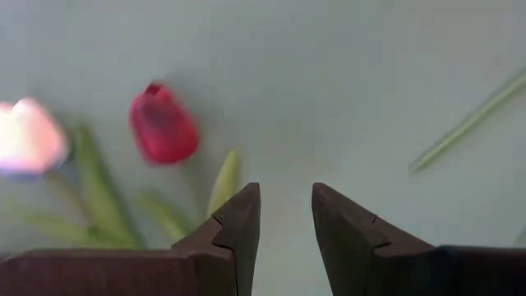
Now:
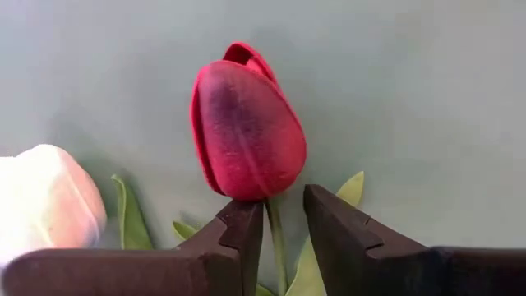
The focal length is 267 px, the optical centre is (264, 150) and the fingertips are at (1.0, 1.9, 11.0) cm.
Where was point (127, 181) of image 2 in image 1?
[83, 126]
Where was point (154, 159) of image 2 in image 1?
[100, 110]
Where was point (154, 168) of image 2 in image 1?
[100, 116]
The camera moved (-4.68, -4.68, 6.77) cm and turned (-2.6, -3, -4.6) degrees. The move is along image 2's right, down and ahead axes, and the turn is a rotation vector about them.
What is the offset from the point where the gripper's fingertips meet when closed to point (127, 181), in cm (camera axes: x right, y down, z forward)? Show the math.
In image 1: (83, 126)
Lens distortion: small
With the camera's turn undone = (83, 126) rotated by (2.6, 3, 4.6) degrees = (105, 101)
Shift in y = 101 - 181 = -80 px
Pixels from centre = 101 - 150 = -49 px
Depth = (focal length × move down - pixels from centre × move ahead) / shift = (267 × (-4.68) - (-49) × 6.77) / (-80) = (-1249.56 - (-331.73)) / (-80) = -917.83 / (-80) = 11.5 cm
Right of the camera = (x - centre x) × depth / focal length = (127 - 264) × 11.5 / 267 = -5.9 cm
Down from the camera = (y - centre y) × depth / focal length = (181 - 150) × 11.5 / 267 = 1.3 cm
From the fingertips = (right, down, depth) - fingertips = (-5.9, 1.3, 11.5) - (1.0, 1.9, 11.0) = (-6.9, -0.6, 0.5) cm
Between the fingers? no
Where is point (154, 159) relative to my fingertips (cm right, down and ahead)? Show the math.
In image 1: (100, 110)
Lens distortion: small
With the camera's turn undone = (100, 110) rotated by (2.6, 3, 4.6) degrees = (121, 87)
Shift in y = 87 - 159 = -72 px
Pixels from centre = 87 - 150 = -63 px
Depth = (focal length × move down - pixels from centre × move ahead) / shift = (267 × (-4.68) - (-63) × 6.77) / (-72) = (-1249.56 - (-426.51)) / (-72) = -823.05 / (-72) = 11.4 cm
Right of the camera = (x - centre x) × depth / focal length = (154 - 264) × 11.4 / 267 = -4.7 cm
Down from the camera = (y - centre y) × depth / focal length = (159 - 150) × 11.4 / 267 = 0.4 cm
From the fingertips = (right, down, depth) - fingertips = (-4.7, 0.4, 11.4) - (1.0, 1.9, 11.0) = (-5.7, -1.5, 0.4) cm
Between the fingers? no
